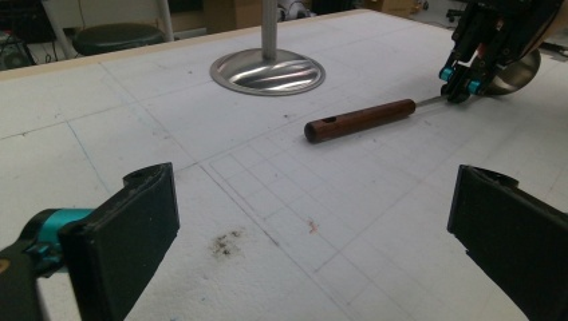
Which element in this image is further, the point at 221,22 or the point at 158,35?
the point at 221,22

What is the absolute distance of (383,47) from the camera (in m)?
0.50

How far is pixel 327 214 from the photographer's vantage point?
201 mm

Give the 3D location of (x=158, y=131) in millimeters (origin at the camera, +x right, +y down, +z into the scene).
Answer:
(-115, -27, 267)

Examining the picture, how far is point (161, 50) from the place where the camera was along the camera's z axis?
431mm

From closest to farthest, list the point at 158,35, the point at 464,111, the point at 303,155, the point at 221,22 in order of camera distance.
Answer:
the point at 303,155 < the point at 464,111 < the point at 158,35 < the point at 221,22

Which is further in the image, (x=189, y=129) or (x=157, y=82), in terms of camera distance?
(x=157, y=82)

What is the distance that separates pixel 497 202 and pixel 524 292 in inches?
0.89

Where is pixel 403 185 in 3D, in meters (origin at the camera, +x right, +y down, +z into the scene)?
(0.094, 0.020, 0.229)

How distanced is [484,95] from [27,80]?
1.809 feet

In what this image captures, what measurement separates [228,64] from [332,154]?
21.0cm

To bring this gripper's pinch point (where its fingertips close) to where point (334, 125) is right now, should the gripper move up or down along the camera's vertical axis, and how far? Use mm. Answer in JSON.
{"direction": "up", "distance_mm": 39}

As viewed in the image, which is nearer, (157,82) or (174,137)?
(174,137)

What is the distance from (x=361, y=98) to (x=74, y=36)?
1.16m

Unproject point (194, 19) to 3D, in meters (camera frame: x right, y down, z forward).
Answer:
(-0.688, -1.091, 2.231)

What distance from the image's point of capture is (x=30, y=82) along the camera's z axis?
1.075ft

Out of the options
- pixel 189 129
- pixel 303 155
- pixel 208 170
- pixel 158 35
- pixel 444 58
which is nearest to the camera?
pixel 208 170

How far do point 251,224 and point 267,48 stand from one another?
26.0 cm

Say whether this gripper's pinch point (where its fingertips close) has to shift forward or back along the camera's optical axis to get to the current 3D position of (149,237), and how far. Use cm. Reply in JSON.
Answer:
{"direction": "back", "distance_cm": 3.9}

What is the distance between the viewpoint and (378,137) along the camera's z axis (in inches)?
11.06

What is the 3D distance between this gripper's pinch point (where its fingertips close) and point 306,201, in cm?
10.0

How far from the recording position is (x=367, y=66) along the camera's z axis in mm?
423

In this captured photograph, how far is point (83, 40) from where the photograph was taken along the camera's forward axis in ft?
3.33

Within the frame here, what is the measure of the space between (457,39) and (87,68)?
446 mm

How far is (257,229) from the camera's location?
18.9cm

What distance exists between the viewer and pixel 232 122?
0.29 meters

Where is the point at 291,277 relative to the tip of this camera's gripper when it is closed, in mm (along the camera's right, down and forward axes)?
(-6, 59, 51)
